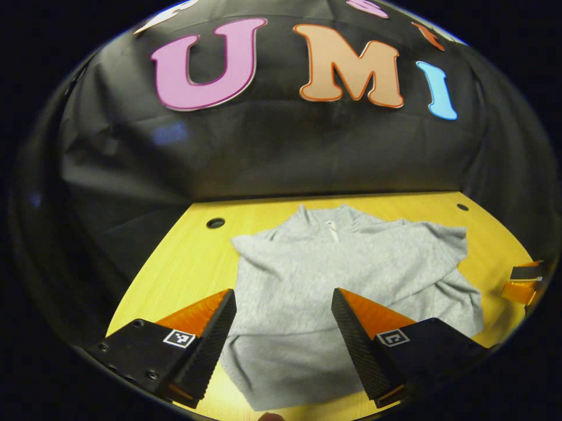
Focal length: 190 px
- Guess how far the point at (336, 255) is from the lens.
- It's about 11.0 inches away.
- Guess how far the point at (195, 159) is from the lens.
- It's about 17.8 inches away.
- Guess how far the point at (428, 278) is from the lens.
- It's about 8.6 inches away.
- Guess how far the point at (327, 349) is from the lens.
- It's about 6.5 inches away.
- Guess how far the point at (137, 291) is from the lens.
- It's about 10.3 inches away.
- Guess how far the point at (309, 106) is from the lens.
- It's about 15.2 inches away.
